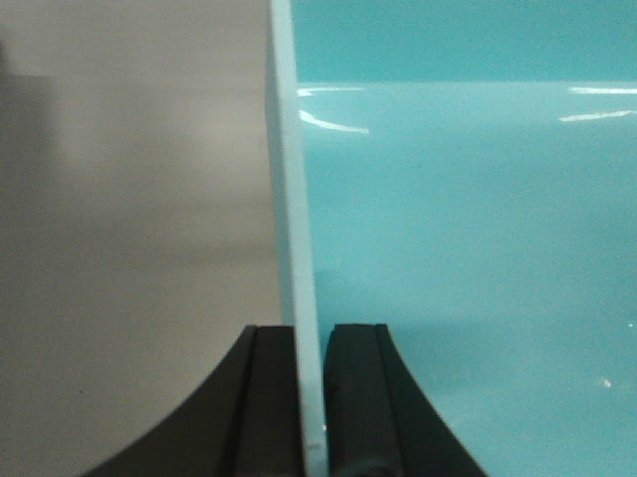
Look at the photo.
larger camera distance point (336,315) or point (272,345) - point (336,315)
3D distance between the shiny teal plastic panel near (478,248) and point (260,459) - 157 millimetres
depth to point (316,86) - 210 millimetres
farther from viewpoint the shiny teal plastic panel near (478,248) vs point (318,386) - the shiny teal plastic panel near (478,248)
